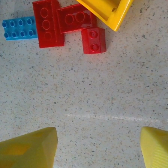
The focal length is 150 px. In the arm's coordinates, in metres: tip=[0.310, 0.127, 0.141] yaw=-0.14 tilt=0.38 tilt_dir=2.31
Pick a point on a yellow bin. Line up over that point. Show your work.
Yellow bin: pixel (103, 5)
Where the gripper would land: (124, 84)
Gap right in the image ≈ -0.018 m
Gap up in the image ≈ 0.098 m
Image right, in the arm's axes = (cos(yaw), sin(yaw)) = (cos(-0.14), sin(-0.14)) = (0.990, -0.140)
Image up, in the arm's axes = (-sin(yaw), cos(yaw)) = (0.140, 0.990)
Move = gap right · image right + gap up · image up = -0.018 · (0.990, -0.140) + 0.098 · (0.140, 0.990) = (-0.004, 0.100) m
Goal = tip + move = (0.310, 0.127) + (-0.004, 0.100) = (0.306, 0.227) m
Length of the move = √((-0.004)² + 0.100²) = 0.100 m
Lined up before the move (within 0.02 m)? 0.100 ≥ 0.02, so no
